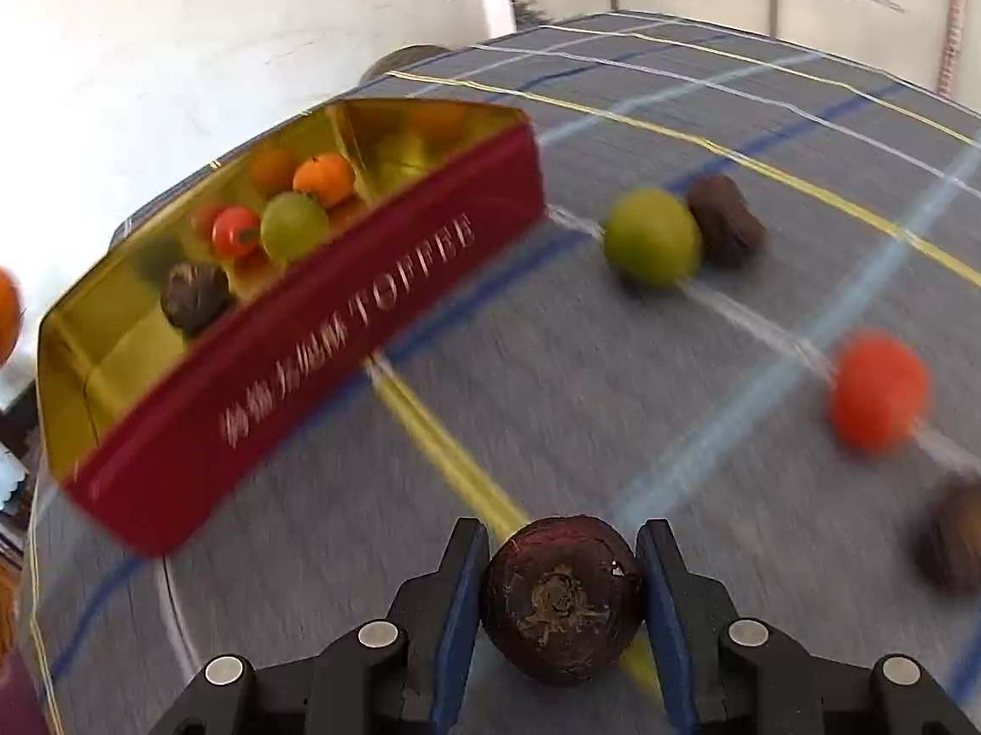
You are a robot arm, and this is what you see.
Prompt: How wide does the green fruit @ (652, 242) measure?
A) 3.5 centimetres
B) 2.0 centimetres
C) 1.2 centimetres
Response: A

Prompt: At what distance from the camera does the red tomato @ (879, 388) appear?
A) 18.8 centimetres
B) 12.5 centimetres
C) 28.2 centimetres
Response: B

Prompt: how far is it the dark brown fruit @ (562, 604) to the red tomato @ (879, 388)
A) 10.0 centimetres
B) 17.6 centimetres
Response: A

